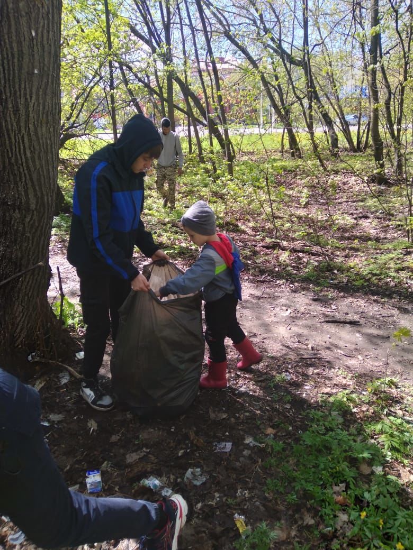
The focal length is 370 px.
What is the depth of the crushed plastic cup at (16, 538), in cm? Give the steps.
Edge pixels: (8, 542), (24, 535)
Actual size ~ 8.0 cm
Apparent size = sqrt((24 - 8)**2 + (542 - 535)**2) = 17 px
Distance = focal length * actual size / apparent size = 370 * 8.0 / 17 = 174.1 cm
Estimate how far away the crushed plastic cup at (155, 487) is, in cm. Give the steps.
Edge pixels: (143, 478), (172, 495)
Actual size ~ 18.0 cm
Apparent size = sqrt((172 - 143)**2 + (495 - 478)**2) = 34 px
Distance = focal length * actual size / apparent size = 370 * 18.0 / 34 = 195.9 cm
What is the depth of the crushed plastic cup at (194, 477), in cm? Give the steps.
Edge pixels: (184, 477), (208, 477)
Actual size ~ 13.4 cm
Apparent size = 208 - 184 = 24 px
Distance = focal length * actual size / apparent size = 370 * 13.4 / 24 = 206.6 cm
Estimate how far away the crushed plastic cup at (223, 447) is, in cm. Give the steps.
Edge pixels: (213, 447), (232, 447)
Actual size ~ 11.4 cm
Apparent size = 232 - 213 = 19 px
Distance = focal length * actual size / apparent size = 370 * 11.4 / 19 = 222.0 cm
